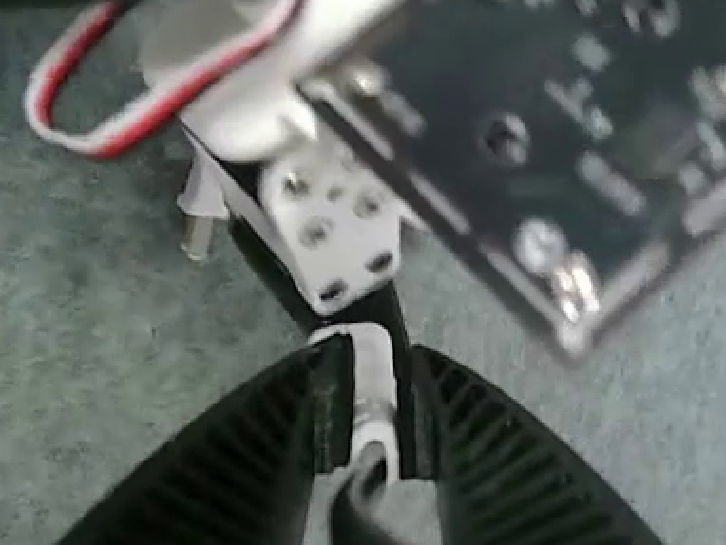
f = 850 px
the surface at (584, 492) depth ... 0.098 m
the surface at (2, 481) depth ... 0.295 m
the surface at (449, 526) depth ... 0.099 m
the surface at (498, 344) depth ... 0.378 m
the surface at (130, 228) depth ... 0.297 m
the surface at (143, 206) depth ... 0.297 m
